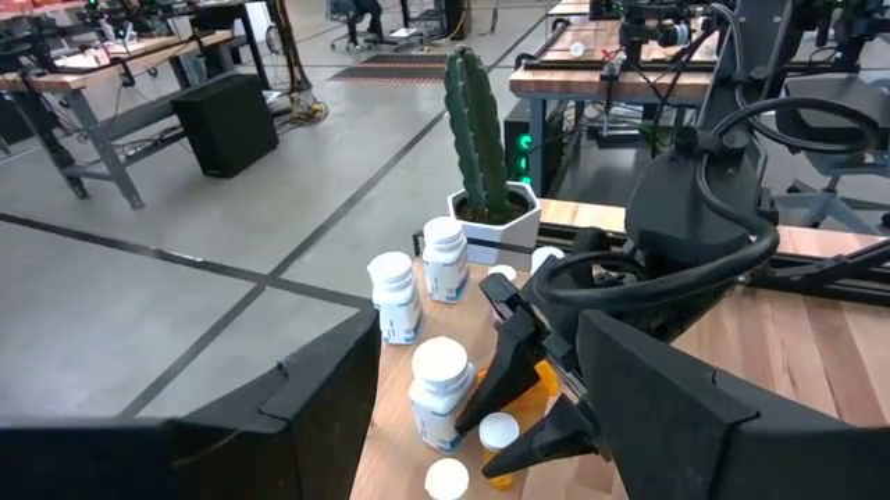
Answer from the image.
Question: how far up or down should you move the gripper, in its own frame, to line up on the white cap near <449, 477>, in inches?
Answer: The up/down offset of the white cap near <449, 477> from the tool axis, in the gripper's frame, is 6.6 in down.

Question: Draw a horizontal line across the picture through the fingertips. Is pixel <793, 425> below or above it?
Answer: Pixel <793, 425> appears below the fingertips in the picture.

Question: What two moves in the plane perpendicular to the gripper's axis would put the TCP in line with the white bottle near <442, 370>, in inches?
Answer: Move the gripper 0.6 in to the left and 5.1 in down.

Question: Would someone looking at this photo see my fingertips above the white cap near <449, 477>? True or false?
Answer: True.

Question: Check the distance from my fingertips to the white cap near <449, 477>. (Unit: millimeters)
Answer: Looks like 205 mm.

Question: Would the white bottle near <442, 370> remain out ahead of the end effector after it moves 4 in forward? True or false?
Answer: true

